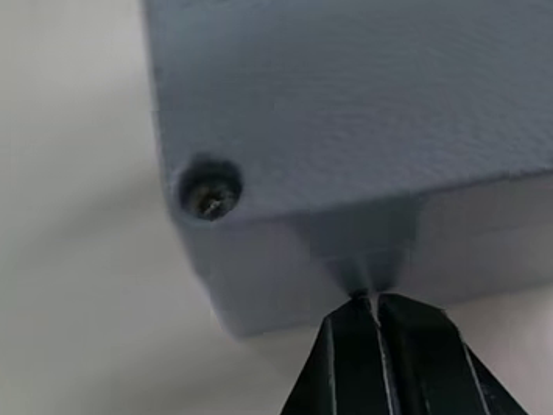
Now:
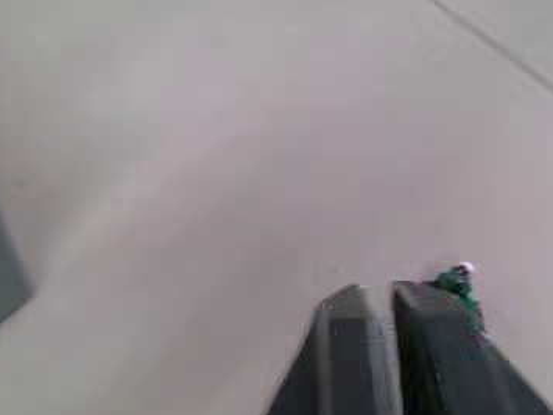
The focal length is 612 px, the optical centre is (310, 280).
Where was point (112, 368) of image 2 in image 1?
out of view
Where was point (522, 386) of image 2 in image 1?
on the gripper
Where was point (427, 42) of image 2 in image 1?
out of view
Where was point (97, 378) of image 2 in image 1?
out of view
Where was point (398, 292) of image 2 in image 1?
on the gripper
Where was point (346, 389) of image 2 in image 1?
on the gripper
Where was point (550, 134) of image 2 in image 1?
out of view
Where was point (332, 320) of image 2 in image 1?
on the gripper
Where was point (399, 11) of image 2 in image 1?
out of view
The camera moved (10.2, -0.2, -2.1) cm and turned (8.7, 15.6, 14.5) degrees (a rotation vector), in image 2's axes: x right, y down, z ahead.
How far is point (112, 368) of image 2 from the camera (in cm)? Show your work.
In image 1: out of view, so can't triangulate
Depth: about 15.4 cm
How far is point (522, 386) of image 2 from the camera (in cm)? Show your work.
In image 1: it moves with the camera, so can't triangulate
Depth: about 7.2 cm
